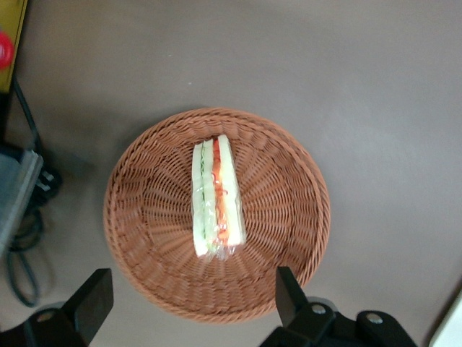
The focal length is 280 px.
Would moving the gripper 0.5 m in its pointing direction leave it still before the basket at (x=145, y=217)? No.
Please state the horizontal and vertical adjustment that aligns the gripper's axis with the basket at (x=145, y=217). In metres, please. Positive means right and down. (-0.114, 0.047)
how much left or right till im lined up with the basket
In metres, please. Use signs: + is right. -0.114
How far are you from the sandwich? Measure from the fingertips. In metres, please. 0.149
